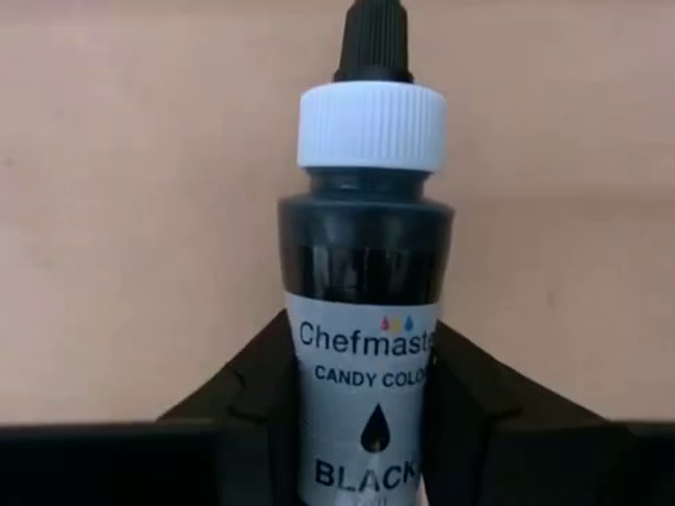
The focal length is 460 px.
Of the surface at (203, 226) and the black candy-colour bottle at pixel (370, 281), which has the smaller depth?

black candy-colour bottle at pixel (370, 281)

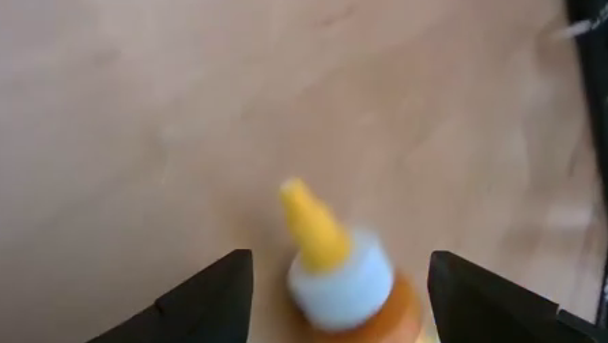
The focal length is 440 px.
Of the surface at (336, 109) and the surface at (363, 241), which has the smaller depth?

surface at (363, 241)

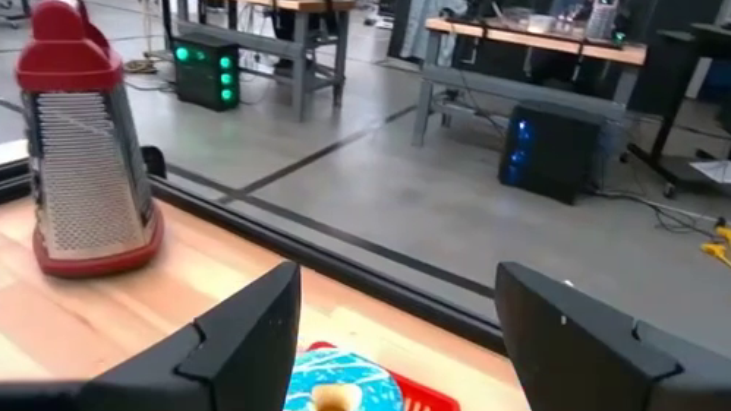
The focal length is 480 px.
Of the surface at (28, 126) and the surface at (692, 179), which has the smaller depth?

surface at (28, 126)

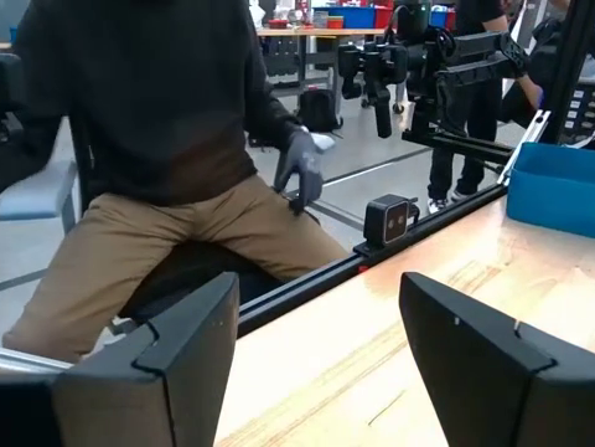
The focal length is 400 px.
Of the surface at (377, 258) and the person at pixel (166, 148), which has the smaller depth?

surface at (377, 258)

